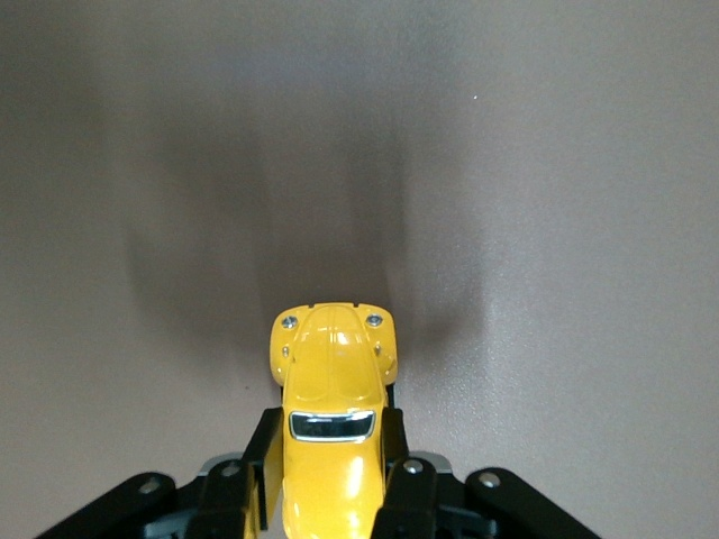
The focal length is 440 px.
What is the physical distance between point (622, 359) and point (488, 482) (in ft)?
0.315

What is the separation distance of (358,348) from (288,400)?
2.8 cm

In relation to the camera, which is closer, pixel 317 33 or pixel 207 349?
pixel 317 33

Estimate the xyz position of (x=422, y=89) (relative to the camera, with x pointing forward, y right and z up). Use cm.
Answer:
(16.0, 2.2, 6.7)

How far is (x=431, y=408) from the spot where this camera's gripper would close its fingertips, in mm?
42

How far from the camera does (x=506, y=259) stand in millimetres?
167

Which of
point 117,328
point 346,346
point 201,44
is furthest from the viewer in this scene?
point 117,328

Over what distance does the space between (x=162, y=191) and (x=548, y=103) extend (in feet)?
0.499

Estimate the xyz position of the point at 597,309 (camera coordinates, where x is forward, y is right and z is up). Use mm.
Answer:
(167, 91, -15)

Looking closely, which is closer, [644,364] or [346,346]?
[346,346]

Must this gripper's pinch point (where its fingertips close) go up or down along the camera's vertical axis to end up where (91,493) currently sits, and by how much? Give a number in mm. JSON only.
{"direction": "down", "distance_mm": 42}

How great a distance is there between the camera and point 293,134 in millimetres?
167

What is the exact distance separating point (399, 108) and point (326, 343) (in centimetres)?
9.0

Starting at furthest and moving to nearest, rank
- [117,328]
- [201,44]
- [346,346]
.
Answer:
1. [117,328]
2. [201,44]
3. [346,346]

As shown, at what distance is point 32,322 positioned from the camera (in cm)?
18.6

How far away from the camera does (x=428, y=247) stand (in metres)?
0.169

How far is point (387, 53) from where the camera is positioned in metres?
0.159

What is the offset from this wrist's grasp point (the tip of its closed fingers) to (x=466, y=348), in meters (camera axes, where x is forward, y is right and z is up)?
(0.010, 0.053, 0.029)

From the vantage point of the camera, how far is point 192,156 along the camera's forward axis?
0.561ft

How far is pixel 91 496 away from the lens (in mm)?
197

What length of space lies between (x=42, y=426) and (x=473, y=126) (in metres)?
0.225

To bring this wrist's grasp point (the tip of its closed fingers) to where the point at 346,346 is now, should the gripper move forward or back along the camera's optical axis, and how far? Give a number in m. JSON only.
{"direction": "back", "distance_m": 0.021}

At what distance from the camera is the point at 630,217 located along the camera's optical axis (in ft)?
0.529

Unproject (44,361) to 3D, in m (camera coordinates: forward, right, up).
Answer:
(0.189, -0.140, -0.039)

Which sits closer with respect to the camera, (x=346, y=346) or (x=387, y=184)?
(x=346, y=346)

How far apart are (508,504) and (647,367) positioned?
0.106 metres

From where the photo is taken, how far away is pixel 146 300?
18.2cm
